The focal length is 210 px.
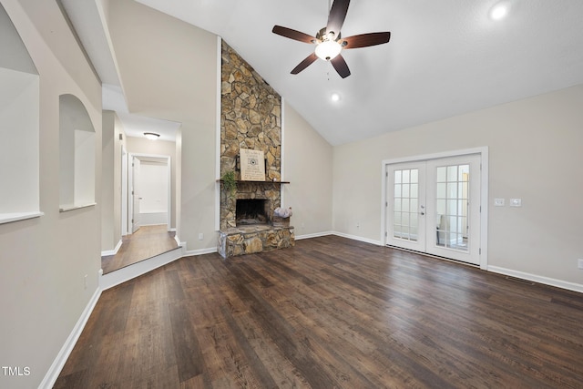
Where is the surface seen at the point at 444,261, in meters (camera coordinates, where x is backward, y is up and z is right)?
(-4.09, -1.27, 2.92)

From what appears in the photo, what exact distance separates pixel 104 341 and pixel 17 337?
89 cm

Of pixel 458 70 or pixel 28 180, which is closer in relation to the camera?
pixel 28 180

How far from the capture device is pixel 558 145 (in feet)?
9.90

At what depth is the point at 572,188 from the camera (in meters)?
2.94

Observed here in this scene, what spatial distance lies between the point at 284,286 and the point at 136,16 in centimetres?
508

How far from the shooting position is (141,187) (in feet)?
21.9

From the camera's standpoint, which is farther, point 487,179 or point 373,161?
point 373,161

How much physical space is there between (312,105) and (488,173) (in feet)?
12.4

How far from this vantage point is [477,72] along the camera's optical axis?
10.5 ft

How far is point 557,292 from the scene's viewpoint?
284cm

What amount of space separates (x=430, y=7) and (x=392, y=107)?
179cm

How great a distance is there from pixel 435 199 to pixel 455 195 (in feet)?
1.16

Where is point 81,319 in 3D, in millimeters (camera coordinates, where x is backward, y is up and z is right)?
(-2035, -1182, -1989)

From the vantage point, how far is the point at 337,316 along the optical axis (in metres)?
2.26

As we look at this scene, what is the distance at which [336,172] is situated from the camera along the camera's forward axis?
6.48m

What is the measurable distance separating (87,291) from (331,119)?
5463 mm

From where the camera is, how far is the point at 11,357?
3.61 ft

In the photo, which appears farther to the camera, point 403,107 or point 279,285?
point 403,107

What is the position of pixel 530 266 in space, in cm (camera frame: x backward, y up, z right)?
(-322, -108, 359)

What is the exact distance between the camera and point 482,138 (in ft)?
12.1

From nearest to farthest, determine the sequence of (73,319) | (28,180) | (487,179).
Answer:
1. (28,180)
2. (73,319)
3. (487,179)

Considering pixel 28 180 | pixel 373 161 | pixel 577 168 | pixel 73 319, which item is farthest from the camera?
pixel 373 161
